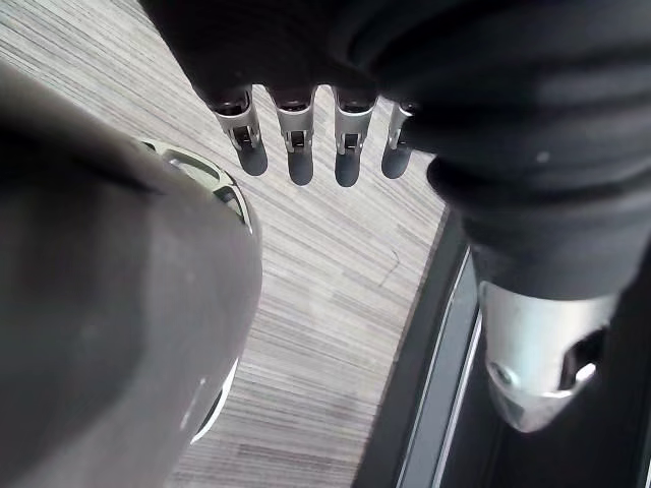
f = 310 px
Which has the lower depth value, the spot at (264, 59) or the spot at (282, 466)? Reply in plain English.
Answer:
That would be the spot at (264, 59).
the spot at (105, 204) vs the spot at (392, 292), which is further away
Reply in plain English.
Answer:
Farther: the spot at (392, 292)
Which is the far one, the spot at (608, 252) or the spot at (216, 135)? Reply in plain English.
Answer:
That's the spot at (216, 135).
